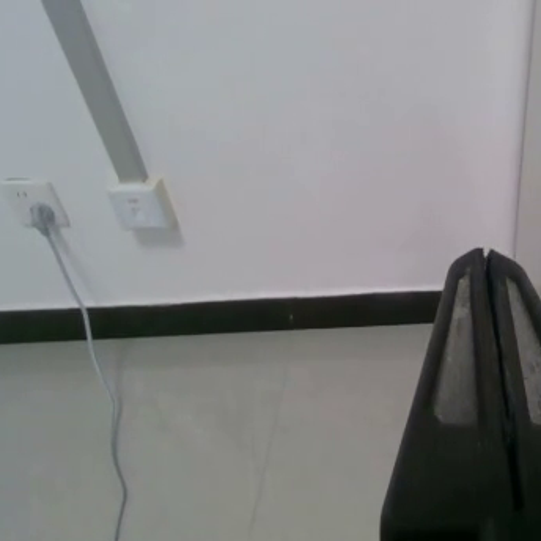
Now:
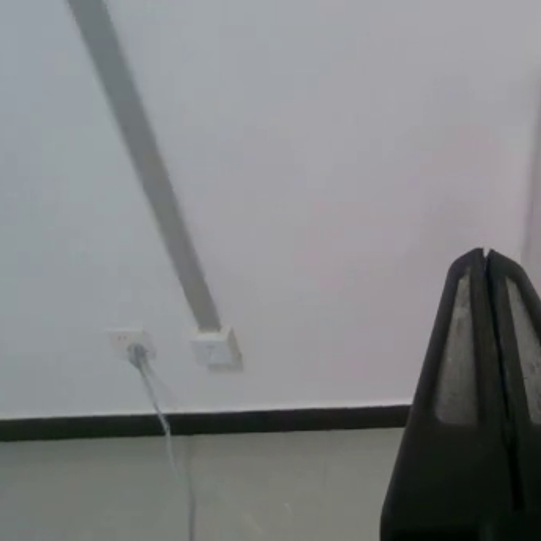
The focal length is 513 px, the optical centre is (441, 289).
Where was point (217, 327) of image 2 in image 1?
[143, 177]
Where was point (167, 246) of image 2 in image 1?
[62, 39]
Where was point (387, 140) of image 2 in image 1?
out of view
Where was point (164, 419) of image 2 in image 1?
[87, 315]
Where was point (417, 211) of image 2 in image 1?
out of view
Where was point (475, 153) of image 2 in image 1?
out of view
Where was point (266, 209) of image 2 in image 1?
out of view
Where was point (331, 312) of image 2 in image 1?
[284, 152]
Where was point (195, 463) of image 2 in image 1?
[126, 368]
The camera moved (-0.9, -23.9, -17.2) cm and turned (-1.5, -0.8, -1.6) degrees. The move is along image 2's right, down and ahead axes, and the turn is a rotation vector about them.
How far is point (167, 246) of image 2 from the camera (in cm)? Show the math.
Match in image 1: (62, 39)
Lens distortion: small
With the camera's turn undone = (62, 39) rotated by (1.5, 0.8, 1.6) degrees = (75, 14)
Shift in y = 14 − 246 = -232 px
Pixels from centre = 14 − 289 = -275 px
Depth = (focal length × move down − pixels from centre × move ahead) / shift = (513 × (-23.9) − (-275) × (-17.2)) / (-232) = (-12260.7 − 4730) / (-232) = -16990.7 / (-232) = 73.2 cm
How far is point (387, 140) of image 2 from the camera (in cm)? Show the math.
Match in image 1: out of view, so can't triangulate
Depth ≈ 67.7 cm
